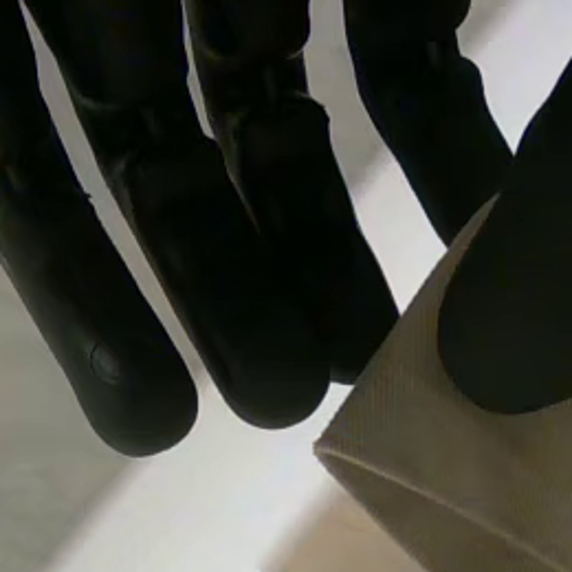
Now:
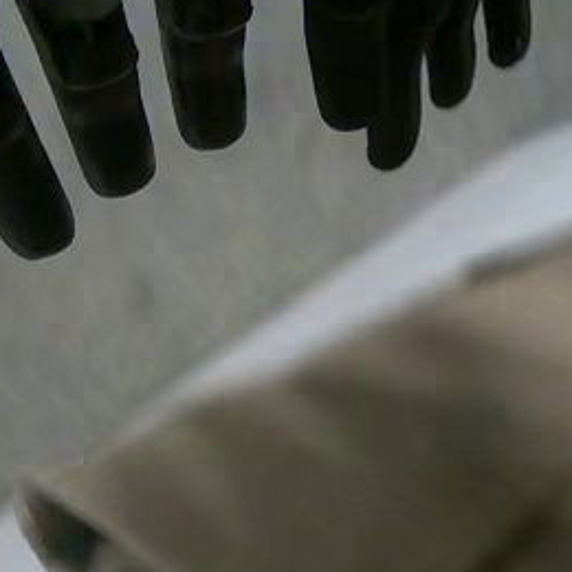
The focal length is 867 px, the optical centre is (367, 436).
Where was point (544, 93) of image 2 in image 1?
out of view
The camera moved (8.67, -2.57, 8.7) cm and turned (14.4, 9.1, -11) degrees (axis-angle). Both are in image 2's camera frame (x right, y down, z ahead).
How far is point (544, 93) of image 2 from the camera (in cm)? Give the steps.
Match in image 1: out of view, so can't triangulate
Depth ≈ 90.9 cm
